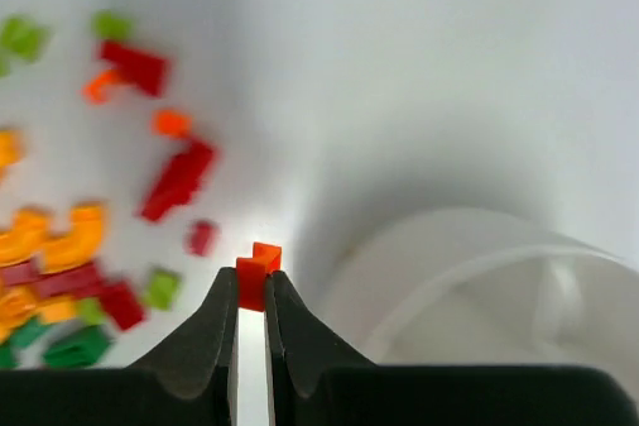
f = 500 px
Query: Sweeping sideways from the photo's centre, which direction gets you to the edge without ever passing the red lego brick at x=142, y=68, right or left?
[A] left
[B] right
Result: [B] right
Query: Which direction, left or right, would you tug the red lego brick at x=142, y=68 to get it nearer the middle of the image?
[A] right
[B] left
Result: [A] right
